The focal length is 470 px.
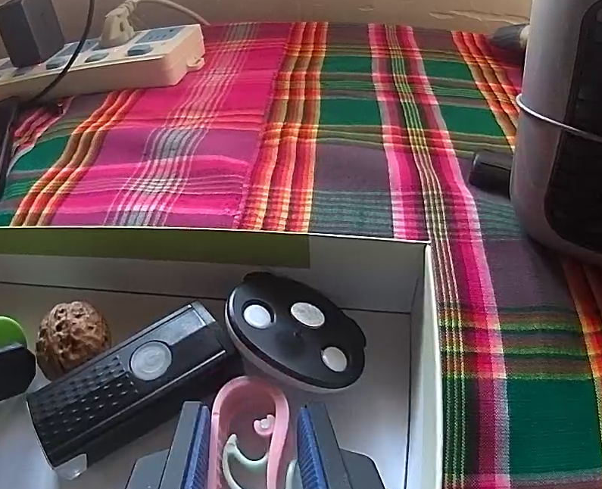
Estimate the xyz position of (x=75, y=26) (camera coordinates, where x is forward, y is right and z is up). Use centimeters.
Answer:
(45.2, -25.0, 26.1)

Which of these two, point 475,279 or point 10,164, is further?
point 10,164

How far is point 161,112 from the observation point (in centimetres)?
29.2

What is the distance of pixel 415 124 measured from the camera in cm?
26.4

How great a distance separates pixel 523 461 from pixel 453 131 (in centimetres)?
19.0

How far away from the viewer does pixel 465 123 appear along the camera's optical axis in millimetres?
265

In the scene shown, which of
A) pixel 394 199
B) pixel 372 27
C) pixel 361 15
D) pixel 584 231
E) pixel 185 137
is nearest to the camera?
pixel 584 231

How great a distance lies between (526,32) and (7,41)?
0.44m

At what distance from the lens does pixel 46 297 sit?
0.17 meters

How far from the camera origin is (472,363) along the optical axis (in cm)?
14.9

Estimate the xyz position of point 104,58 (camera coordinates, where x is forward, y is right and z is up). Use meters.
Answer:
(0.321, -0.147, 0.150)

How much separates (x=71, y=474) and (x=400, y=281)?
12.0 centimetres

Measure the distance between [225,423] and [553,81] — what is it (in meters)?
0.15

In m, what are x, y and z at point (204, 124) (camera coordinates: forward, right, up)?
(0.272, -0.057, 0.074)

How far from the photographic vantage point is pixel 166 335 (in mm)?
134

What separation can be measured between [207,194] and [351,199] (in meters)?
0.07

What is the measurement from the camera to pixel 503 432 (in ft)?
0.43

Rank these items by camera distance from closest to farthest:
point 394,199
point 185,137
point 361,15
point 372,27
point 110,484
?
point 110,484 → point 394,199 → point 185,137 → point 372,27 → point 361,15

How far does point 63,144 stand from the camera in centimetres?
27.1

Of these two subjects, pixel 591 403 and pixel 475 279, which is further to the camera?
pixel 475 279

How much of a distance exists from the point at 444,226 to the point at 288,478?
130 mm

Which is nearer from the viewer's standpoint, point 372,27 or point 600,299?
point 600,299

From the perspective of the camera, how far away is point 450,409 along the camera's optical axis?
0.14 metres
